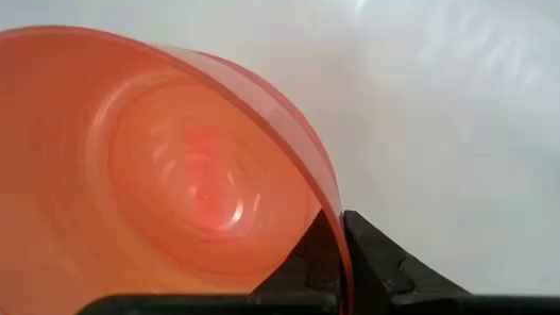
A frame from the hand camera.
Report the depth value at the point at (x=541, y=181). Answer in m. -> 0.174m
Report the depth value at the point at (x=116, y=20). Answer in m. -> 0.202m
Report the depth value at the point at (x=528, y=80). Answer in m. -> 0.162m
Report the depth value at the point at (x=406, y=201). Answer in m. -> 0.195m
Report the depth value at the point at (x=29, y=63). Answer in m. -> 0.116m
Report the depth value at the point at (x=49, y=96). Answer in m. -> 0.129m
